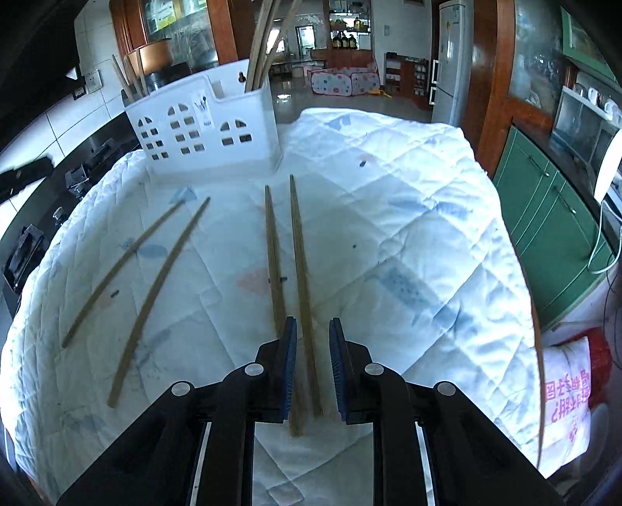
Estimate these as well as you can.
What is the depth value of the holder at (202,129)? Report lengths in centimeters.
The range from the camera to the holder at (202,129) is 22 cm.
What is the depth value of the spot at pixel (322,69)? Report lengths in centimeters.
The range from the camera to the spot at pixel (322,69) is 301 cm.
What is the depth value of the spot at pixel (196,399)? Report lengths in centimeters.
The range from the camera to the spot at pixel (196,399) is 6 cm.
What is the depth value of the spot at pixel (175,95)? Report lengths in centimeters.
The range from the camera to the spot at pixel (175,95) is 18 cm.
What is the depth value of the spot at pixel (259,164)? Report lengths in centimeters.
The range from the camera to the spot at pixel (259,164) is 27 cm.
